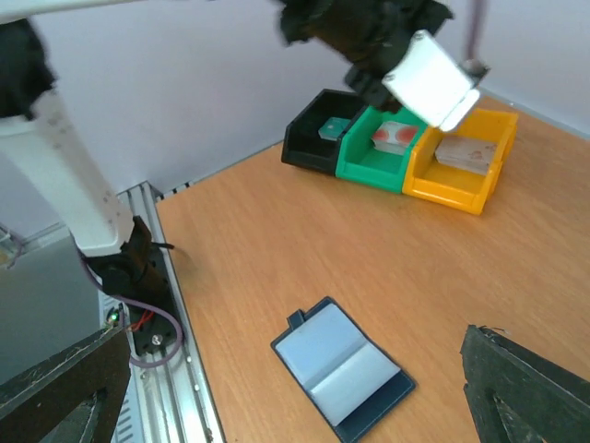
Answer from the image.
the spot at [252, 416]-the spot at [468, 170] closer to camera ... the spot at [252, 416]
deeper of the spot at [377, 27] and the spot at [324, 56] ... the spot at [324, 56]
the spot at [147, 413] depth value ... 17.8 in
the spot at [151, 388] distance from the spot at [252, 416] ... 5.8 in
